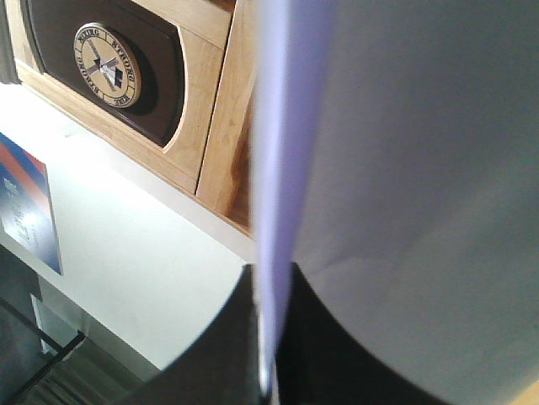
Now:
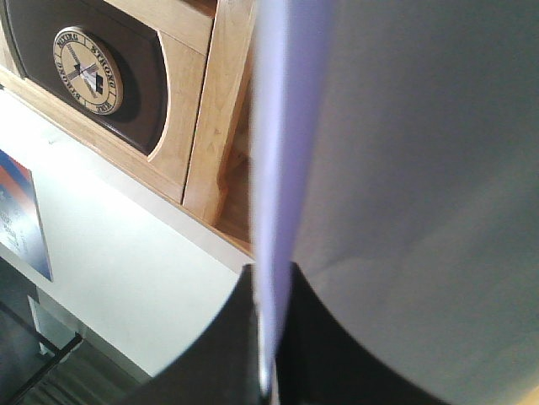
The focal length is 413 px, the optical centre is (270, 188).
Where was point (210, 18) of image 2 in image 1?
[229, 13]
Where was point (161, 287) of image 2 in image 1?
[171, 277]
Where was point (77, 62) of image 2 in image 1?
[97, 57]
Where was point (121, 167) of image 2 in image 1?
[136, 159]
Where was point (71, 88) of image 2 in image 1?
[90, 82]
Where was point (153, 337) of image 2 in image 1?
[162, 328]
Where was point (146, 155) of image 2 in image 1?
[161, 147]
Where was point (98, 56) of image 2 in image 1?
[118, 50]
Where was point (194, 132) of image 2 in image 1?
[210, 124]
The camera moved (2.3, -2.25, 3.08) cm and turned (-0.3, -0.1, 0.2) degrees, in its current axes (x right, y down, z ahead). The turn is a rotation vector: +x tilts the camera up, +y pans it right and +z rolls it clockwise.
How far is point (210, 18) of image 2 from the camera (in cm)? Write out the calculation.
Same point in image 1: (229, 13)
Lens distortion: small
With the camera's turn undone = (229, 13) rotated by (0.3, 0.1, -0.2) degrees = (229, 11)
Shift in x = 229 − 210 = 19 px
Pixels from centre = 229 − 270 = -41 px
Depth = (focal length × move right − pixels from centre × move ahead) ÷ shift = (413 × 2.3 − (-41) × 3.08) ÷ 19 = (949.9 − (-126.28)) ÷ 19 = 1076.18 ÷ 19 = 56.6 cm
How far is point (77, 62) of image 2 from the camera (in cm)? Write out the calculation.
Same point in image 1: (97, 57)
Lens distortion: small
With the camera's turn undone = (97, 57) rotated by (0.3, 0.1, -0.2) degrees = (97, 55)
Shift in x = 97 − 77 = 20 px
Pixels from centre = 97 − 270 = -173 px
Depth = (focal length × move right − pixels from centre × move ahead) ÷ shift = (413 × 2.3 − (-173) × 3.08) ÷ 20 = (949.9 − (-532.84)) ÷ 20 = 1482.74 ÷ 20 = 74.1 cm
